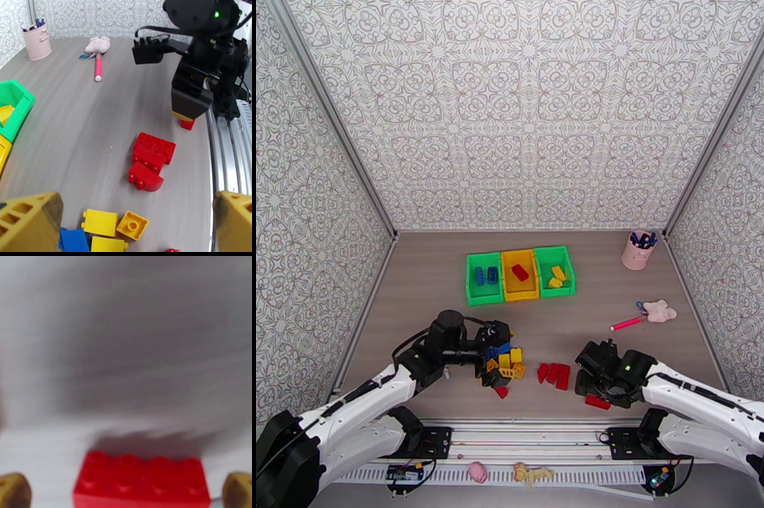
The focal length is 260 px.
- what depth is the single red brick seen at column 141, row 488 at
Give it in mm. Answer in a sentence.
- From where the picture was taken, the single red brick seen at column 141, row 488 is about 103 millimeters away.
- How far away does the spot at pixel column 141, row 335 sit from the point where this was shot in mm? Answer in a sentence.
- The photo places the spot at pixel column 141, row 335 at a depth of 104 millimeters.
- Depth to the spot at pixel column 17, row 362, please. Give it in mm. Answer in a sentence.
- The photo places the spot at pixel column 17, row 362 at a depth of 114 millimeters.
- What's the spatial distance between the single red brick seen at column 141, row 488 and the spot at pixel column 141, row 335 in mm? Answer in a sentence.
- Taking depth into account, the single red brick seen at column 141, row 488 and the spot at pixel column 141, row 335 are 65 millimeters apart.
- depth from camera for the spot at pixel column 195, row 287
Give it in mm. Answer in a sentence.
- The scene depth at the spot at pixel column 195, row 287 is 95 millimeters.
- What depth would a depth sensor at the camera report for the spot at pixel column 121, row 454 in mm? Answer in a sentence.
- Seen from the camera, the spot at pixel column 121, row 454 lies at a depth of 128 millimeters.
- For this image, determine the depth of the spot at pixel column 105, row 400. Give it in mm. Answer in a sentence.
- Measured from the camera, the spot at pixel column 105, row 400 is 117 millimeters away.
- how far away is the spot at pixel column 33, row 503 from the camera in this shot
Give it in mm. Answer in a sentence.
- The camera sees the spot at pixel column 33, row 503 at a depth of 155 millimeters.
